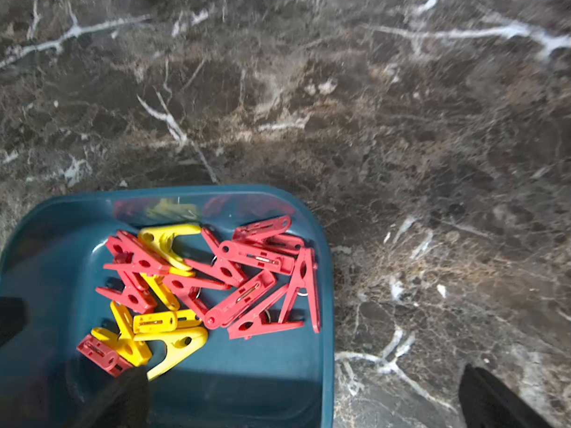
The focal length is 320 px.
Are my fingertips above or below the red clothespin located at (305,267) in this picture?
Below.
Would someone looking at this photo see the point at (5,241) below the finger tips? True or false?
False.
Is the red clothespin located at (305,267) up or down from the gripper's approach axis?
Down.
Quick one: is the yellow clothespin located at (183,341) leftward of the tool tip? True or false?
True
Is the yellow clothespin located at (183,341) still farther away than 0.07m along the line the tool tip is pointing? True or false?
True
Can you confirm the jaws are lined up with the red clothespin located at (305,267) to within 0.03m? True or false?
False
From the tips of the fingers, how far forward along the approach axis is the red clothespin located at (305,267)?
Roughly 12.8cm.
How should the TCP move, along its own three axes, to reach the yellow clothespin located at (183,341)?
9.5cm to the left / 11.6cm down / 11.2cm forward.
